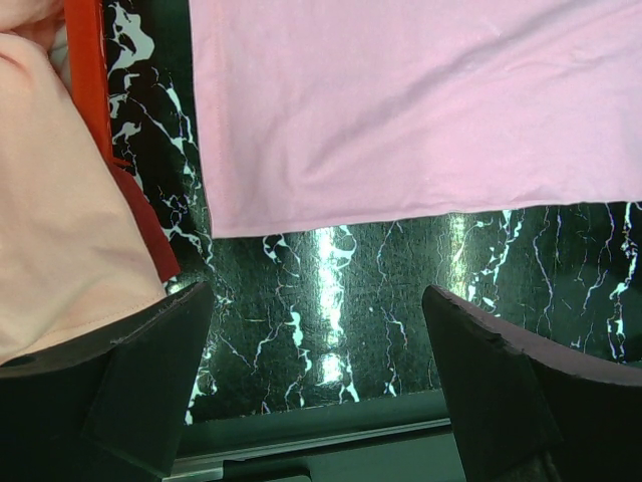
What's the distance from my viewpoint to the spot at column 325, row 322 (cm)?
32.1

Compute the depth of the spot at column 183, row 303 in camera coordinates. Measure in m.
0.119

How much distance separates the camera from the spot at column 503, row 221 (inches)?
13.4

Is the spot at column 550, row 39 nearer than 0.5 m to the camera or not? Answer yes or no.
Yes

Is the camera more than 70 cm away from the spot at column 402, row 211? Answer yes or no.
No

